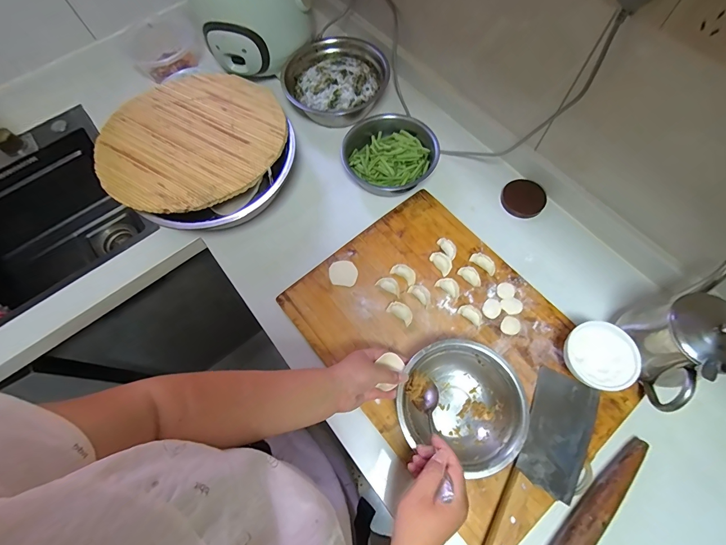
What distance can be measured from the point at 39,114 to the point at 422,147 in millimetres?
959

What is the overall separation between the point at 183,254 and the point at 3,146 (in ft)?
1.666

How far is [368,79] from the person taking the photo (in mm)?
753

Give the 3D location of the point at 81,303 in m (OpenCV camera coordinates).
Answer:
(-0.512, 0.056, 0.629)

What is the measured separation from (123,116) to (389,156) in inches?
20.67

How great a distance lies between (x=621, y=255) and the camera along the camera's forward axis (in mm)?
617

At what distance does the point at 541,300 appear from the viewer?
0.589m

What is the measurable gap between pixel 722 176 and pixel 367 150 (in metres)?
0.576

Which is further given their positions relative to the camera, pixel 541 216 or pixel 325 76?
pixel 325 76

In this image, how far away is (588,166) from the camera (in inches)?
24.86

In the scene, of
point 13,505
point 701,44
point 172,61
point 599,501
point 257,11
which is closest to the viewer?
point 13,505

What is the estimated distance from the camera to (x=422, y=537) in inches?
13.64

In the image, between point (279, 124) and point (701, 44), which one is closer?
point (701, 44)

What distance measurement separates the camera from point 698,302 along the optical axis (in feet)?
1.483

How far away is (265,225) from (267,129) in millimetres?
178

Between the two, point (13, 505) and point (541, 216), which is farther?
point (541, 216)

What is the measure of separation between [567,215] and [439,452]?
0.513m

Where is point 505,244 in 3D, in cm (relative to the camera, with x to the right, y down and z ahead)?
(27.3, -5.5, 66.2)

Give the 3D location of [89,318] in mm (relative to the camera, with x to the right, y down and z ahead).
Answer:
(-515, 86, 648)

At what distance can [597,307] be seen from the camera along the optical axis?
0.587 m

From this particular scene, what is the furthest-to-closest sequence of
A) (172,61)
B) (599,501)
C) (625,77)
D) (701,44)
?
(172,61)
(625,77)
(599,501)
(701,44)

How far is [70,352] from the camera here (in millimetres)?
734

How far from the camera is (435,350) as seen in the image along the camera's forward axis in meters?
0.507
